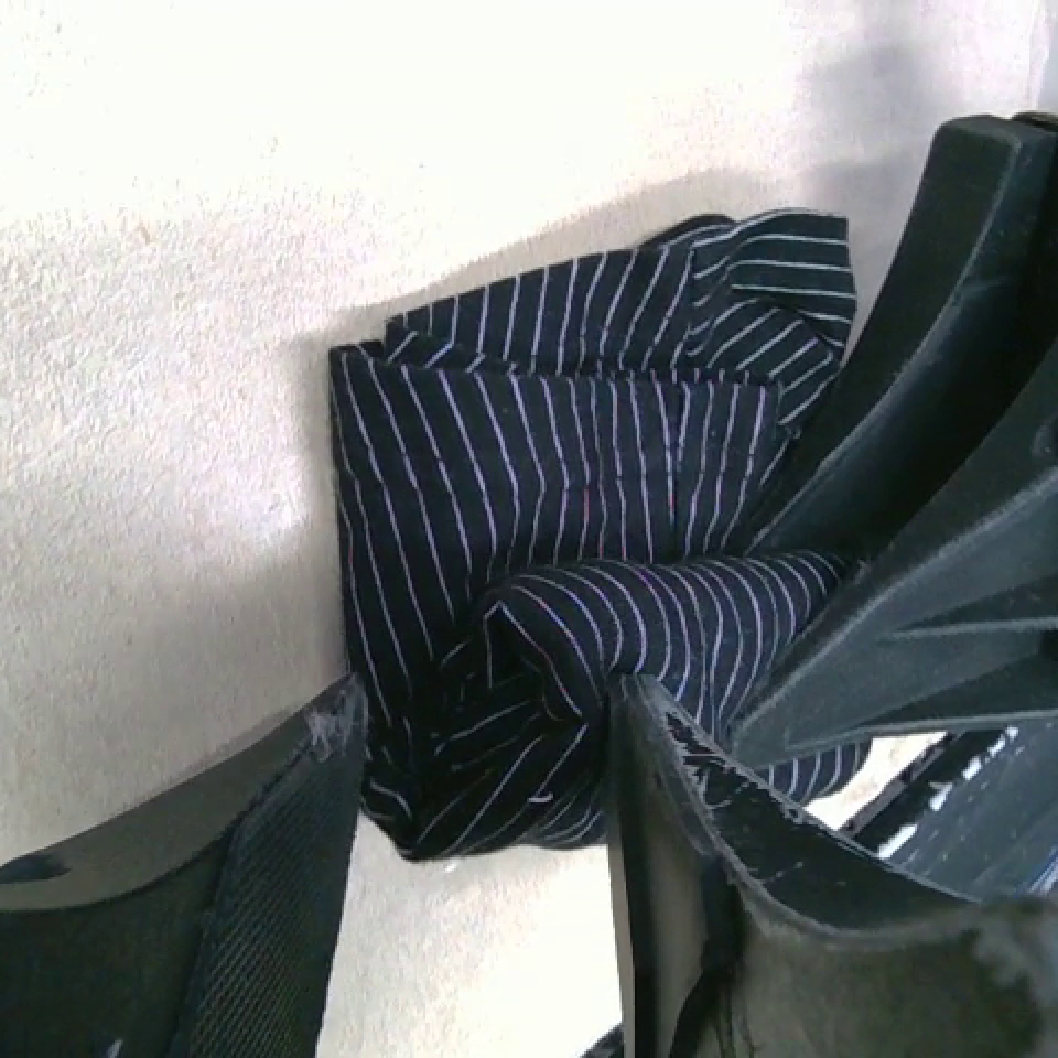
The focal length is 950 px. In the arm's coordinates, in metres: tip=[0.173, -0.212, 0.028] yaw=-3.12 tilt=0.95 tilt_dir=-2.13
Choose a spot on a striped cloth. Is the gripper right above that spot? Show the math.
Striped cloth: at (567, 408)
Where the gripper would land: (489, 693)
Error right in the picture: about 0.022 m
Error up in the picture: about 0.047 m
Picture right, in the arm's axes = (cos(yaw), sin(yaw)) = (cos(-3.12), sin(-3.12)) = (-1.000, -0.022)
Picture up, in the arm's axes = (-sin(yaw), cos(yaw)) = (0.022, -1.000)
Move = error right * picture right + error up * picture up = 0.022 * (-1.000, -0.022) + 0.047 * (0.022, -1.000) = (-0.021, -0.047) m
Goal = tip + move = (0.173, -0.212) + (-0.021, -0.047) = (0.152, -0.259) m
Length of the move = sqrt((-0.021)^2 + (-0.047)^2) = 0.051 m
Lined up (within 0.02 m)? 0.051 >= 0.02, so no
